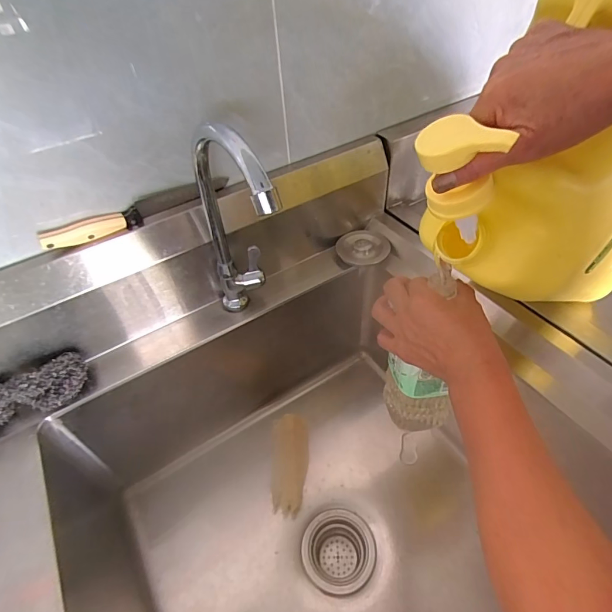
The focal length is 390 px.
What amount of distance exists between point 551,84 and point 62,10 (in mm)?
397

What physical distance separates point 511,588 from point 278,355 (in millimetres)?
535

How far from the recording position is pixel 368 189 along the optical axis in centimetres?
62.7

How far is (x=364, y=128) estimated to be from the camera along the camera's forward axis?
1.980 feet

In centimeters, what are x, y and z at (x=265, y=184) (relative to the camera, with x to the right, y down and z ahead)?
(-3.4, -10.2, 32.5)

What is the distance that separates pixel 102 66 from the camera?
37.9 cm

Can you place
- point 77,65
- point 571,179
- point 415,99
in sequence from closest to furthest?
point 571,179, point 77,65, point 415,99

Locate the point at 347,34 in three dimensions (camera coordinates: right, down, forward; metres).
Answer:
(0.054, -0.353, 0.503)

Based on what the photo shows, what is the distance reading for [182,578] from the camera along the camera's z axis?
55.1 cm

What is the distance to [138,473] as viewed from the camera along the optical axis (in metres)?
0.625

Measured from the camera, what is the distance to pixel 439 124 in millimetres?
273

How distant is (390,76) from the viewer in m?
0.582

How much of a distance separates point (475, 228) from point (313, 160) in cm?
32.1

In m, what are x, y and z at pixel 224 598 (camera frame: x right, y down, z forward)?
(-0.114, 0.407, 0.538)

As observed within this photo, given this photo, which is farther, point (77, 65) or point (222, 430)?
point (222, 430)

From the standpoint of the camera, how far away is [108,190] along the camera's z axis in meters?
0.452

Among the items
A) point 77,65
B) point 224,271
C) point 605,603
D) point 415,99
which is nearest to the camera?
point 605,603

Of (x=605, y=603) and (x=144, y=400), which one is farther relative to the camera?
(x=144, y=400)

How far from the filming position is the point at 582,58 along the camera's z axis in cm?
22.7

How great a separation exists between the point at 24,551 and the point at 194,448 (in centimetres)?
30.9

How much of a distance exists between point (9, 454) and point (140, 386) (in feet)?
0.499

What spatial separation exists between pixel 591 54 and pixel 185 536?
712 mm

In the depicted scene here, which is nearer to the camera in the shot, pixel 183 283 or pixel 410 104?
pixel 183 283
